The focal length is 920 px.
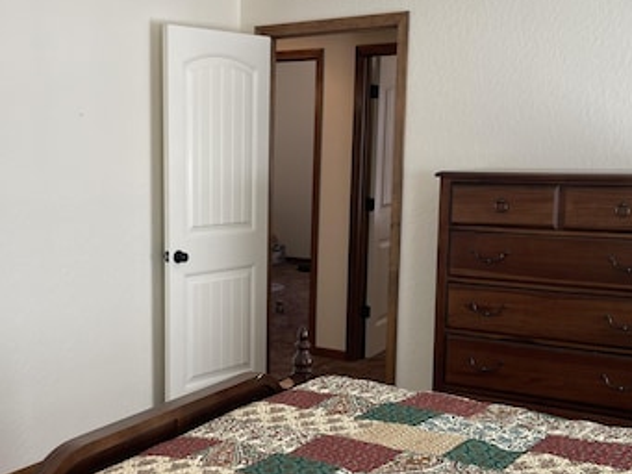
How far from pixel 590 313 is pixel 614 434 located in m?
1.25

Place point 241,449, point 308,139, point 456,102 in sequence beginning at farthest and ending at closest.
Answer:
point 308,139
point 456,102
point 241,449

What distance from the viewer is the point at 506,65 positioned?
4278 mm

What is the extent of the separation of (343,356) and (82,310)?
2.35 meters

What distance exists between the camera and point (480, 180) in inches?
149

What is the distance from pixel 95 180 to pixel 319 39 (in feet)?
7.60

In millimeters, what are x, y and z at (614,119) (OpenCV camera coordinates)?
(1238, -488, 4060)

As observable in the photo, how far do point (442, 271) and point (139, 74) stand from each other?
1.66 m

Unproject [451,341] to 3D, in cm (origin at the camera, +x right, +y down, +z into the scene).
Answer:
(56, 44, 389)

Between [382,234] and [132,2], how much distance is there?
8.26ft

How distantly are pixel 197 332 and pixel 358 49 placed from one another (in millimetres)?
2169

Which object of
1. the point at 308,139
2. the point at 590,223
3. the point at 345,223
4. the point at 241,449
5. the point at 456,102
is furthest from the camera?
the point at 308,139

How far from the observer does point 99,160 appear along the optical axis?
160 inches

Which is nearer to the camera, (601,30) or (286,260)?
(601,30)

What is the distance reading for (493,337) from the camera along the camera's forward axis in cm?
380

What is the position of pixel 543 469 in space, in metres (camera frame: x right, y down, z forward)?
(0.51, 0.52, 2.11)

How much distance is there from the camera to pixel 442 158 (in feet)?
14.6

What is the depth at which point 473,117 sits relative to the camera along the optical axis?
4.38m

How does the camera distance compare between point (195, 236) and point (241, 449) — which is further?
point (195, 236)

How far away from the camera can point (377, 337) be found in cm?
616

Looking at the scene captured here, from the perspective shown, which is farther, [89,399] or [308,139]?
[308,139]

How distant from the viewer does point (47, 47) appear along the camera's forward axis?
3.74 meters

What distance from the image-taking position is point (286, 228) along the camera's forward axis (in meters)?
9.95
